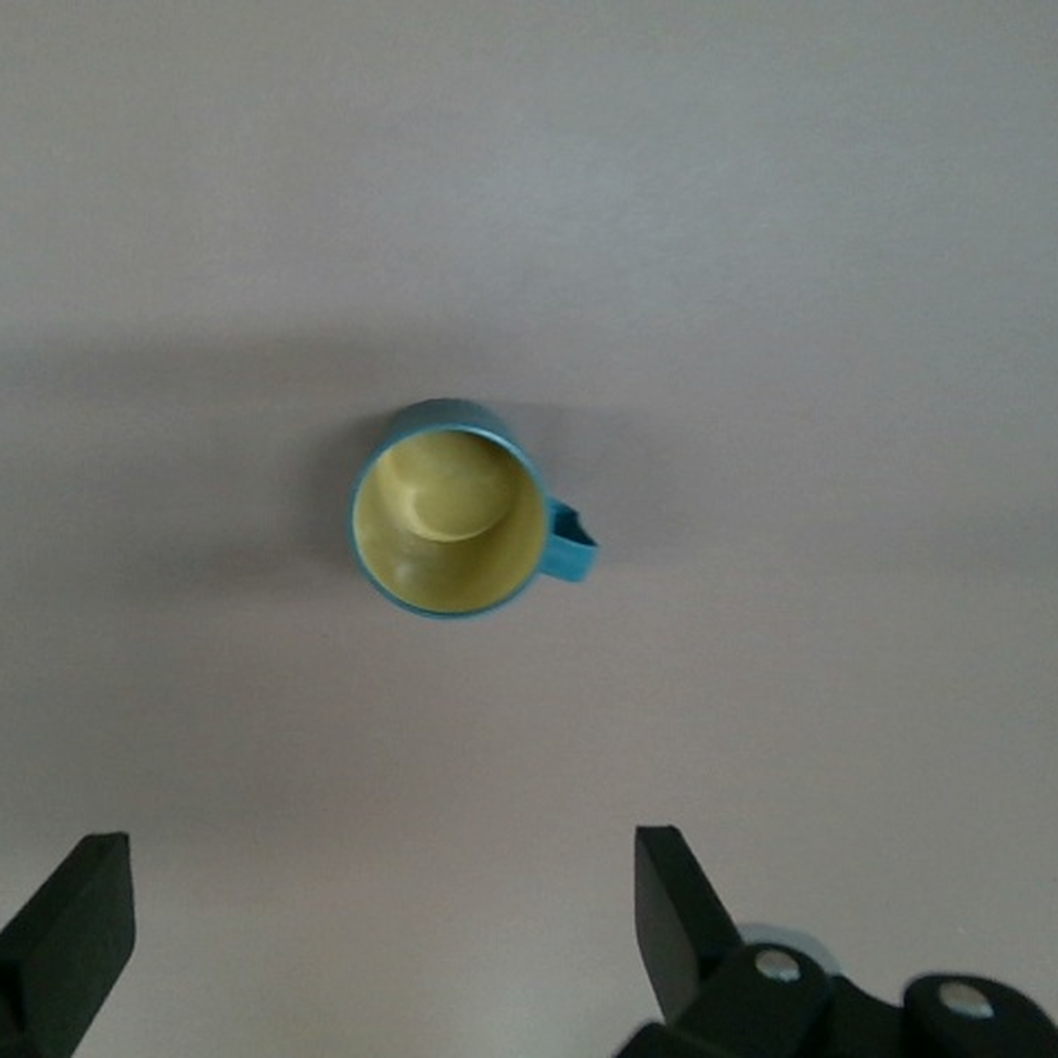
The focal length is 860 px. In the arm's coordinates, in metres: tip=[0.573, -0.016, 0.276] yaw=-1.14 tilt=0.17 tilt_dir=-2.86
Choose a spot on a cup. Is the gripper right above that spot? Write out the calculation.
Cup: pixel (459, 523)
Going straight down, the gripper lands at: (427, 495)
Gap right in the picture ≈ 0.015 m
Gap up in the picture ≈ -0.015 m
Picture right, in the arm's axes = (cos(yaw), sin(yaw)) = (cos(-1.14), sin(-1.14)) = (0.418, -0.909)
Picture up, in the arm's axes = (-sin(yaw), cos(yaw)) = (0.909, 0.418)
Move = gap right × picture right + gap up × picture up = 0.015 × (0.418, -0.909) + (-0.015) × (0.909, 0.418) = (-0.007, -0.020) m
New position = tip + move = (0.573, -0.016) + (-0.007, -0.020) = (0.566, -0.036) m
Distance to move = √((-0.007)² + (-0.020)²) = 0.021 m
Lined up (within 0.02 m)? 0.021 ≥ 0.02, so no
